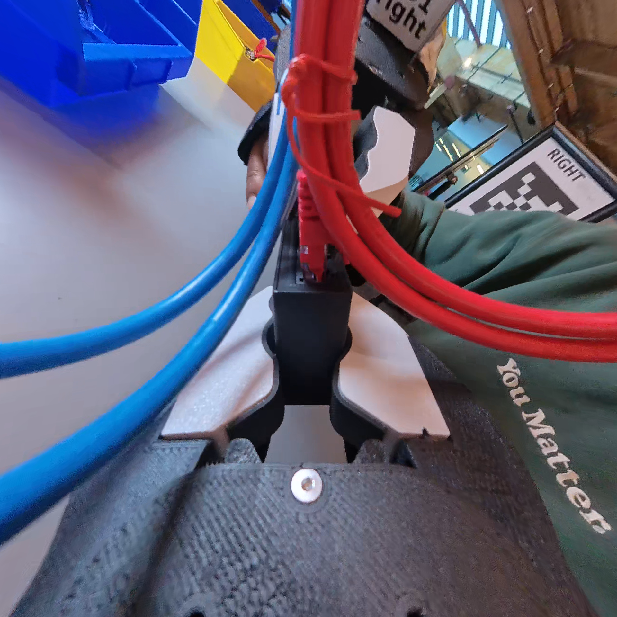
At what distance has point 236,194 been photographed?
315 mm

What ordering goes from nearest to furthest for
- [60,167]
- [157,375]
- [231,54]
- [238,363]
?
[157,375]
[238,363]
[60,167]
[231,54]

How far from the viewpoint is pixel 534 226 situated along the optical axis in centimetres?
31.8

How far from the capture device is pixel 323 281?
7.7cm

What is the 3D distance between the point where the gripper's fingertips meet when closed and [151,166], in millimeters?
209

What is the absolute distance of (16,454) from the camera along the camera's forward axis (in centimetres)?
10.1

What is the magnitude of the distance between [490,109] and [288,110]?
6.928 metres

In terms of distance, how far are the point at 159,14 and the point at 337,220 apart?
1.347 feet

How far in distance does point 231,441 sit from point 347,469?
2.9 centimetres

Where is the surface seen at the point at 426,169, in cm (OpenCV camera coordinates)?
(220.8, -260.4, 484.0)

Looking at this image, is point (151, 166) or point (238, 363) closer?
point (238, 363)

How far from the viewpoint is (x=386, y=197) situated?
0.117 meters

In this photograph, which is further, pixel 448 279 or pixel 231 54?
pixel 231 54

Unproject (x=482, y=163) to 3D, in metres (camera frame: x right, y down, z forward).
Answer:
(3.235, -2.697, 4.822)

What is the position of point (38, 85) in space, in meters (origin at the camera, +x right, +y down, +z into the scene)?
(-0.188, -0.156, 0.180)

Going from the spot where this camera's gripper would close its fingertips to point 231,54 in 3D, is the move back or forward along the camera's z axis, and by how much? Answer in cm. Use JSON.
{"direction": "forward", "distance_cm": 33.6}

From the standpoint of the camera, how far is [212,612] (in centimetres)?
3.6

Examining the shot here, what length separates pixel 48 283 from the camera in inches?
5.39

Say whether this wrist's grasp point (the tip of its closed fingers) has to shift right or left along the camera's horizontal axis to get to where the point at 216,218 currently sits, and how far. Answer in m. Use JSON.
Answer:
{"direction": "left", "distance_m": 0.093}

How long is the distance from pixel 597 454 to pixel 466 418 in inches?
8.74

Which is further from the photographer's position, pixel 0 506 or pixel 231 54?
pixel 231 54

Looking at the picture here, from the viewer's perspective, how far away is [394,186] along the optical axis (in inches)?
4.61

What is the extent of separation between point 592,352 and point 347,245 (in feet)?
0.215

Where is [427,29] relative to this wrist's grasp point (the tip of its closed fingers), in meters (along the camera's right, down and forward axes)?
(0.068, -0.149, 0.002)

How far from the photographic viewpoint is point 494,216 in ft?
1.172

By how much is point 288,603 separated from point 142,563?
0.077ft

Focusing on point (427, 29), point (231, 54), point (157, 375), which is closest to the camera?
point (157, 375)
